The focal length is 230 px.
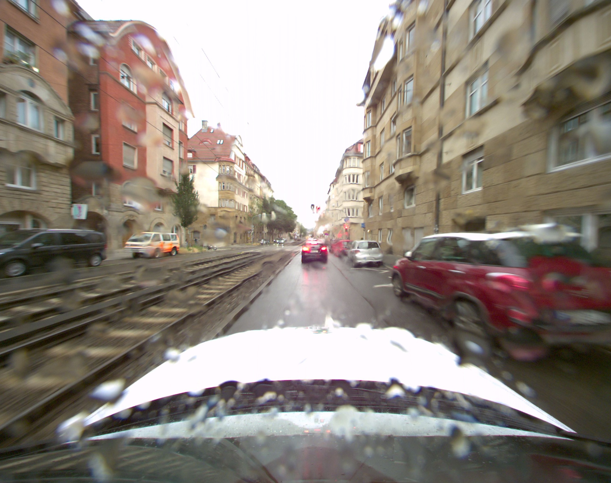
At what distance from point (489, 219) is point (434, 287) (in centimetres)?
668

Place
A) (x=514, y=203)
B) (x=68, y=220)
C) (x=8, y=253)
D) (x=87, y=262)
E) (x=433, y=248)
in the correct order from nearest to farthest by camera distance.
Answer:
(x=433, y=248)
(x=514, y=203)
(x=8, y=253)
(x=87, y=262)
(x=68, y=220)

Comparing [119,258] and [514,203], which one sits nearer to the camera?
[514,203]

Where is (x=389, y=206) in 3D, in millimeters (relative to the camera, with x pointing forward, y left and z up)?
(20408, -7086, 2934)

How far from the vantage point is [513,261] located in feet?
9.46

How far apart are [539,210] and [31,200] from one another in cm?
2385

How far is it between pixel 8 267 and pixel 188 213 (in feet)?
47.5

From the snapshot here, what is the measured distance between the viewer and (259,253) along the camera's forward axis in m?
23.5

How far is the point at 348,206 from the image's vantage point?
4478cm

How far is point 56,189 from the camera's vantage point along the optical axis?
47.5ft

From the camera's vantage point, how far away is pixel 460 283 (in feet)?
11.2

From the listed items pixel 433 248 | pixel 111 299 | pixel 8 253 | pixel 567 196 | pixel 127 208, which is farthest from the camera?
pixel 127 208

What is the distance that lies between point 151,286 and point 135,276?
88.8 inches

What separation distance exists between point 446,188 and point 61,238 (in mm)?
18515

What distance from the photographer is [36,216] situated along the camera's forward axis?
1381 cm

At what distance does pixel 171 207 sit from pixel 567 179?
1203 inches

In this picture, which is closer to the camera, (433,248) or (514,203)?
(433,248)

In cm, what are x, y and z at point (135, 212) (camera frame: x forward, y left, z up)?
(2102, 1601, 253)

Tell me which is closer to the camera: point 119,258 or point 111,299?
point 111,299

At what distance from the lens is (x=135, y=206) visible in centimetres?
2096

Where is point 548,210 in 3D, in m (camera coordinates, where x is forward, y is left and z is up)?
(6.72, -7.03, 0.85)

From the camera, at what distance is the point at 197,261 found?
1489 centimetres

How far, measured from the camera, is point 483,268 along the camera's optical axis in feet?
10.2
